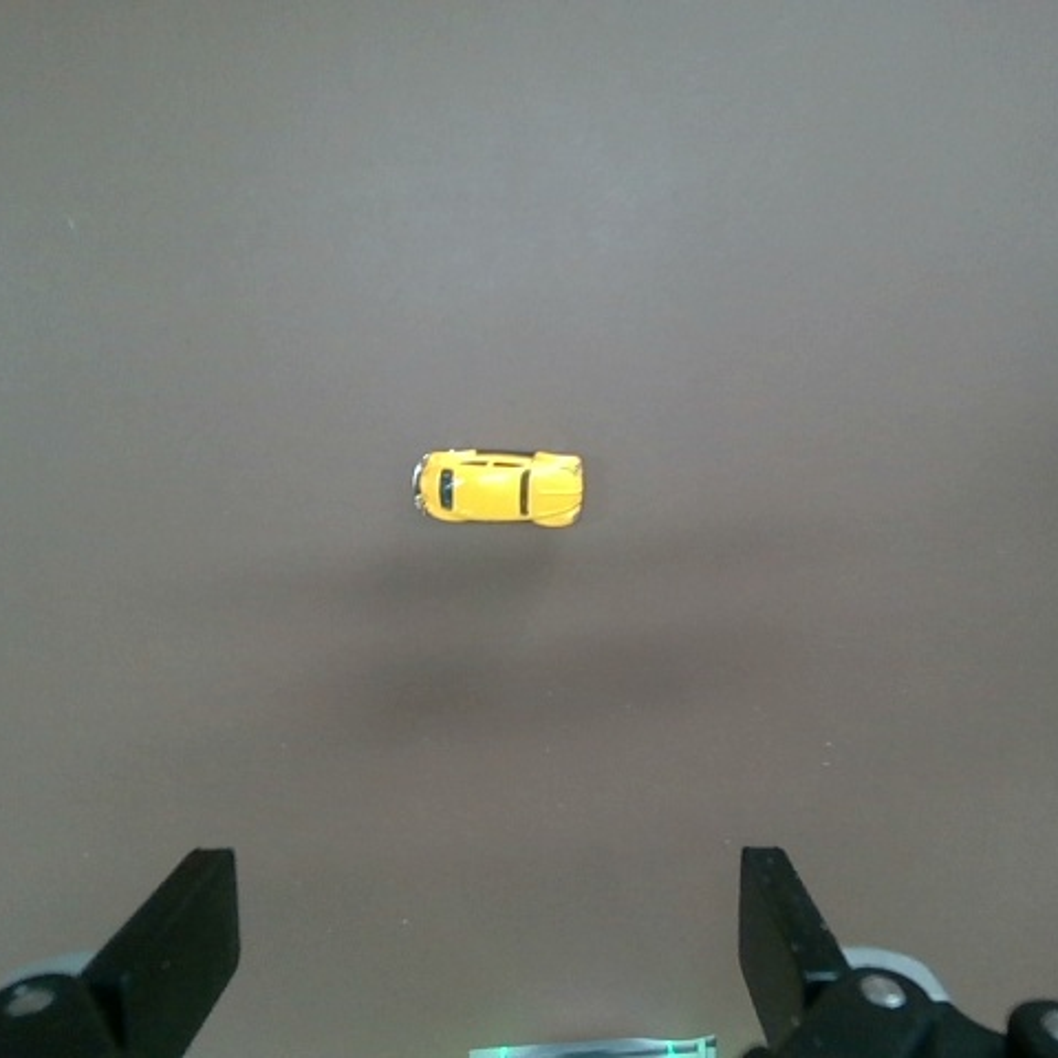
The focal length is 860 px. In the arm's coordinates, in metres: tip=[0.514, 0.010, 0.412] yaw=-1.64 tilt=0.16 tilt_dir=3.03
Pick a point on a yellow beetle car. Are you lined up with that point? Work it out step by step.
Yellow beetle car: at (499, 488)
Where the gripper would land: (532, 486)
Gap right in the picture: about -0.021 m
Gap up in the picture: about 0.000 m
Picture right, in the arm's axes = (cos(yaw), sin(yaw)) = (cos(-1.64), sin(-1.64)) = (-0.069, -0.998)
Picture up, in the arm's axes = (-sin(yaw), cos(yaw)) = (0.998, -0.069)
Move = gap right * picture right + gap up * picture up = -0.021 * (-0.069, -0.998) + 0.000 * (0.998, -0.069) = (0.001, 0.021) m
New position = tip + move = (0.514, 0.010) + (0.001, 0.021) = (0.515, 0.031) m
Distance to move = sqrt(0.001^2 + 0.021^2) = 0.021 m
Lined up (within 0.02 m)? 0.021 >= 0.02, so no
